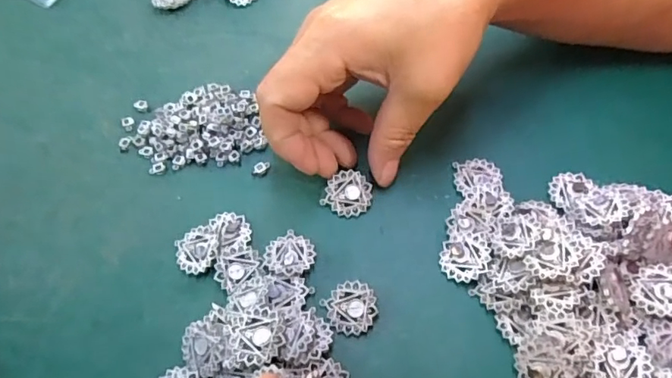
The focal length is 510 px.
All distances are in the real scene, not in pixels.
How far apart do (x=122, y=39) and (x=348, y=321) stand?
0.763 feet

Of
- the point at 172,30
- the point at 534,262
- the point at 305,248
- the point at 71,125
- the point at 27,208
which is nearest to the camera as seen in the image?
the point at 534,262

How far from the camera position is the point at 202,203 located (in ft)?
0.872

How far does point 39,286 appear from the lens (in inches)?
9.90

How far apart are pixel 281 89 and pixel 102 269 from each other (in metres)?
0.127

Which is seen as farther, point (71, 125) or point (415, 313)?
point (71, 125)

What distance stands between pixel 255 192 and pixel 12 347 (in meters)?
0.131

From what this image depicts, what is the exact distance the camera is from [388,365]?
8.65 inches

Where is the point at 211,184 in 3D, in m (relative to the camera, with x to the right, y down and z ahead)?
(-0.065, -0.002, 0.272)

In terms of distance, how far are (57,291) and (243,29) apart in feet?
0.613

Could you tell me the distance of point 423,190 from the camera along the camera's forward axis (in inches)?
10.34

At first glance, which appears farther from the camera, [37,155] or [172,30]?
[172,30]

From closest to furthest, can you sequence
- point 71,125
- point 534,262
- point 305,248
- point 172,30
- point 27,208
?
point 534,262, point 305,248, point 27,208, point 71,125, point 172,30

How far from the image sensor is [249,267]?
0.798ft

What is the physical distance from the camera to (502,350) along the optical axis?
219 millimetres

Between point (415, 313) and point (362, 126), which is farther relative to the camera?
point (362, 126)

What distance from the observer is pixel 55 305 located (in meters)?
0.245

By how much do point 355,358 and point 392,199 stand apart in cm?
8.1

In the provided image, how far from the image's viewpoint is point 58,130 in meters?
0.297

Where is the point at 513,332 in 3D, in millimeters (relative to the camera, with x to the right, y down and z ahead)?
(77, 62, 220)

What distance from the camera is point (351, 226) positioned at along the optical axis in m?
0.255

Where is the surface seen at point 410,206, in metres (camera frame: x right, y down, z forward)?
(0.038, 0.009, 0.258)

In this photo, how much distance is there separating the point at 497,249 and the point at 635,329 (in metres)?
0.065
